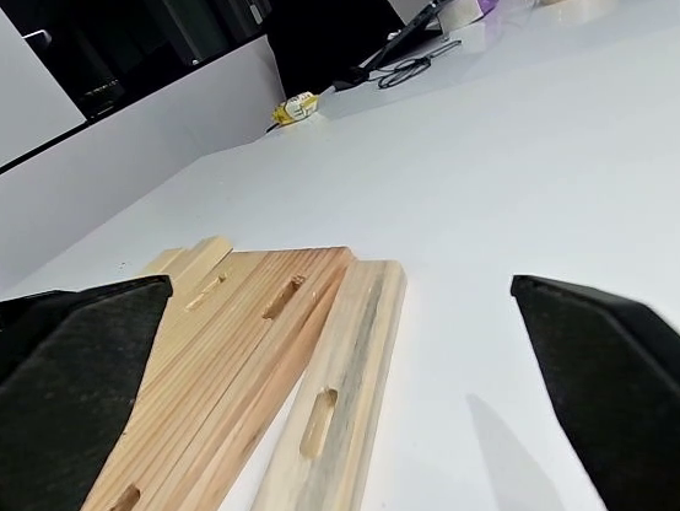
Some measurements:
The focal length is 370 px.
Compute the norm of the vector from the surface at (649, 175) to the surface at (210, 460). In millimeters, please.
Roughly 265 millimeters.
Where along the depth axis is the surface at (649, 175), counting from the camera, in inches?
Roughly 7.9 inches.
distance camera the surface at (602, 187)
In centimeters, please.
Roughly 21.1 centimeters.
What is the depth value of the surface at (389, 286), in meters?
Roughly 0.196 meters.
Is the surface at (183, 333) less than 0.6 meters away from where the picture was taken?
Yes.
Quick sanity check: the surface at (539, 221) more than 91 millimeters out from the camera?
Yes.
